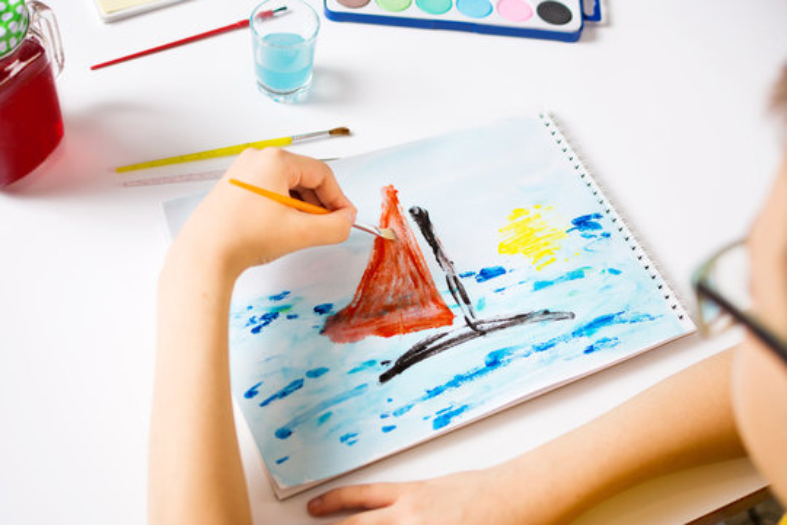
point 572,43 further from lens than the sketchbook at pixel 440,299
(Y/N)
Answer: Y.
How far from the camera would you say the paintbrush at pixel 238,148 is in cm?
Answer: 87.9 cm.
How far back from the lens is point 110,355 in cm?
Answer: 77.6 cm.
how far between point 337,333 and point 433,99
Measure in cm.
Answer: 23.7 cm.
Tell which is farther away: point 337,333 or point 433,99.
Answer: Point 433,99.
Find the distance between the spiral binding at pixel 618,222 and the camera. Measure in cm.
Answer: 86.8 cm.
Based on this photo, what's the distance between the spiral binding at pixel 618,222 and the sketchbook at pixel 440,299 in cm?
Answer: 15.3 cm.
